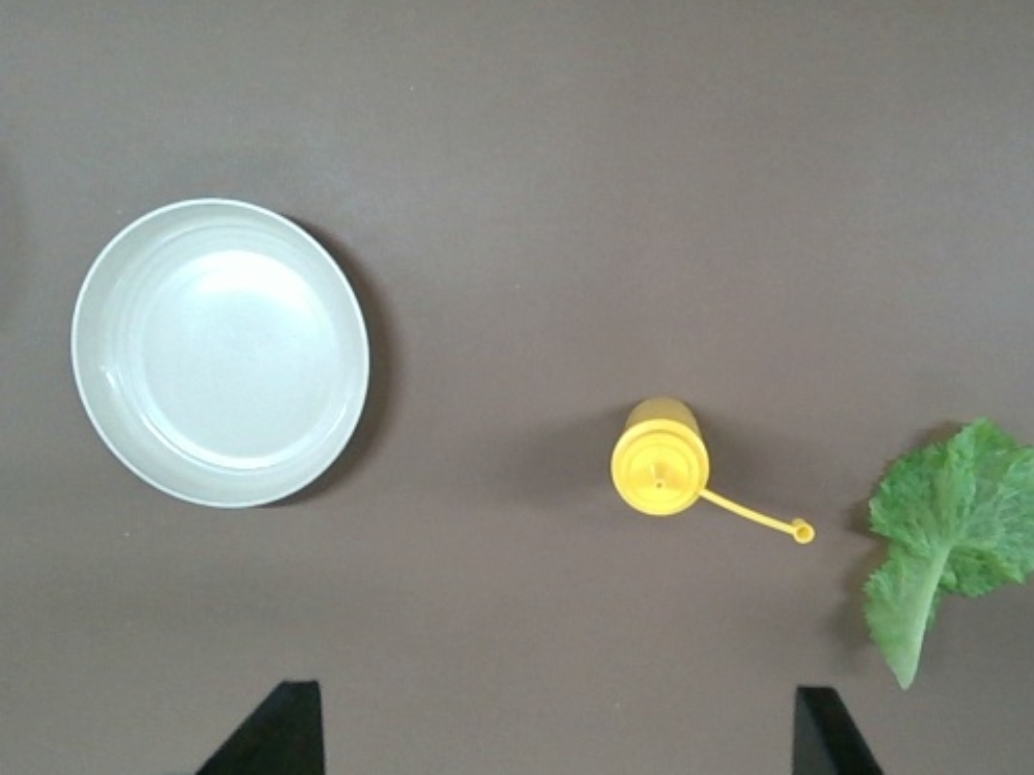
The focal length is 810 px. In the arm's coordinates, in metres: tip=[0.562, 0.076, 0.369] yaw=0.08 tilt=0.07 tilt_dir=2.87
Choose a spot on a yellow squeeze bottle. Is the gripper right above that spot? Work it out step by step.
Yellow squeeze bottle: pixel (661, 457)
Spot straight below the gripper: (623, 494)
Offset right in the image ≈ 0.019 m
Offset up in the image ≈ 0.019 m
Image right, in the arm's axes = (cos(yaw), sin(yaw)) = (cos(0.08), sin(0.08)) = (0.997, 0.080)
Image up, in the arm's axes = (-sin(yaw), cos(yaw)) = (-0.080, 0.997)
Move = offset right · image right + offset up · image up = 0.019 · (0.997, 0.080) + 0.019 · (-0.080, 0.997) = (0.017, 0.020) m
Goal = tip + move = (0.562, 0.076) + (0.017, 0.020) = (0.579, 0.096) m
Length of the move = √(0.017² + 0.020²) = 0.026 m
Lined up (within 0.02 m)? 0.026 ≥ 0.02, so no
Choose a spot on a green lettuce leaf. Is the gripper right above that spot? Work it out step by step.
Green lettuce leaf: pixel (964, 528)
Spot straight below the gripper: (623, 494)
Offset right in the image ≈ 0.205 m
Offset up in the image ≈ -0.046 m
Image right, in the arm's axes = (cos(yaw), sin(yaw)) = (cos(0.08), sin(0.08)) = (0.997, 0.080)
Image up, in the arm's axes = (-sin(yaw), cos(yaw)) = (-0.080, 0.997)
Move = offset right · image right + offset up · image up = 0.205 · (0.997, 0.080) + (-0.046) · (-0.080, 0.997) = (0.208, -0.029) m
Goal = tip + move = (0.562, 0.076) + (0.208, -0.029) = (0.770, 0.047) m
Length of the move = √(0.208² + (-0.029)²) = 0.210 m
Lined up (within 0.02 m)? 0.210 ≥ 0.02, so no
